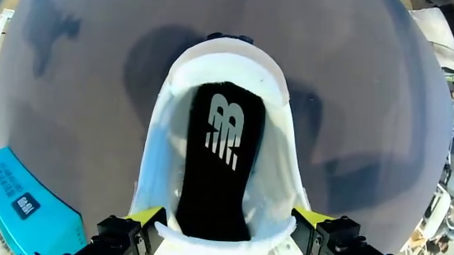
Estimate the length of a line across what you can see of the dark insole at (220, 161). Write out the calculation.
True span ≈ 5.4 cm
Edge pixels: (186, 157), (252, 165)
Apparent span = √((252 − 186)² + (165 − 157)²) = 66 px
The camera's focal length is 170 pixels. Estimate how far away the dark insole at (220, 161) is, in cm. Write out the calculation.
Depth = focal length × true span / apparent span = 170 × 5.4 / 66 = 13.9 cm
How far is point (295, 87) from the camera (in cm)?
17.2
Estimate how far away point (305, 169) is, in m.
0.196
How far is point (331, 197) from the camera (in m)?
0.210
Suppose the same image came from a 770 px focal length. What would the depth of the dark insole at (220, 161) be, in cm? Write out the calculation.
Depth = focal length × true span / apparent span = 770 × 5.4 / 66 = 63.0 cm
